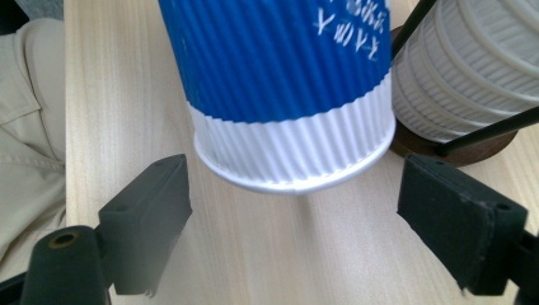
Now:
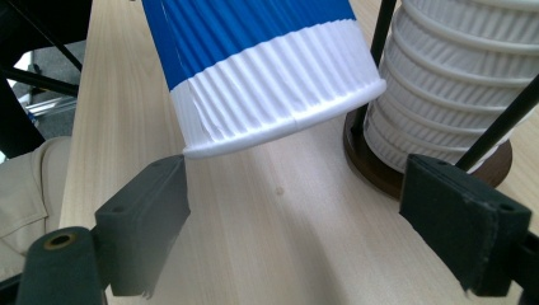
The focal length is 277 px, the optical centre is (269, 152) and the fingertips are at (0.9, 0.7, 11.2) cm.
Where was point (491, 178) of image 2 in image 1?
[490, 147]
